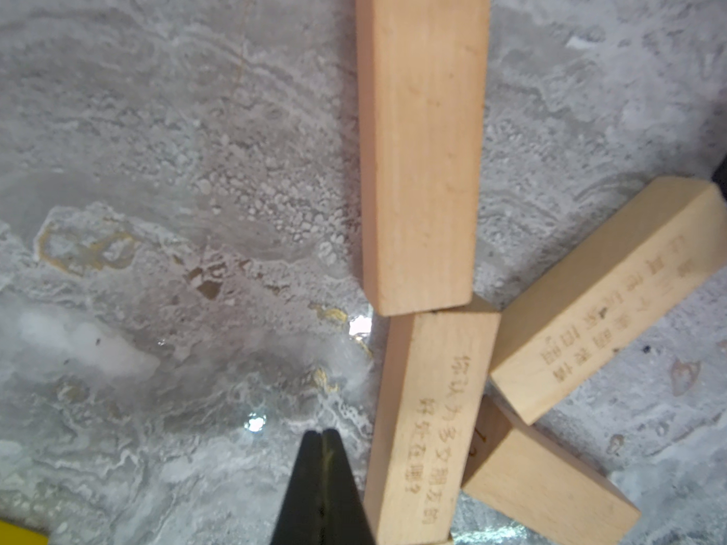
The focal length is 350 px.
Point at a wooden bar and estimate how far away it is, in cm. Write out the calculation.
Location: (663, 243)
Endpoints: (495, 384), (721, 196)
Span in the image = √((721 - 495)² + (384 - 196)²) = 294 px
Physical span ≈ 7.5 cm
Distance = focal length · physical span / span in the image = 350 · 7.5 / 294 = 8.9 cm
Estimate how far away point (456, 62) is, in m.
0.071
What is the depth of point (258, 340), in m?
0.097
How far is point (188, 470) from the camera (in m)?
0.105
